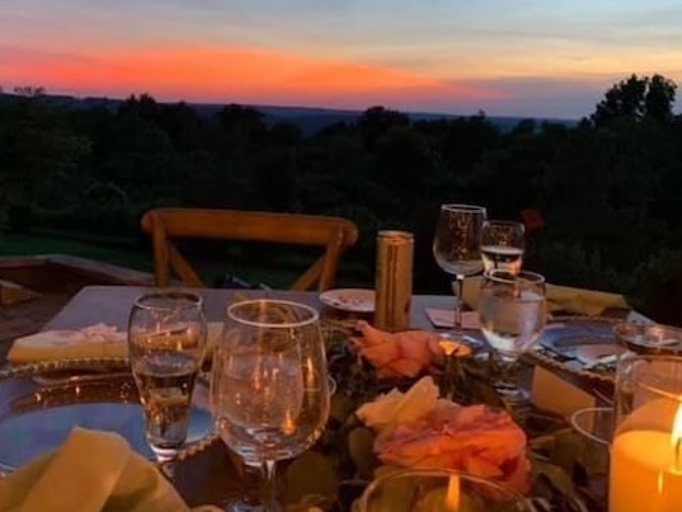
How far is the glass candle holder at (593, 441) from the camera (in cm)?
71.4
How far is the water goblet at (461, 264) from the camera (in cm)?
130.5
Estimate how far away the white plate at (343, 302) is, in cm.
140.2
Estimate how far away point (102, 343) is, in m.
1.053
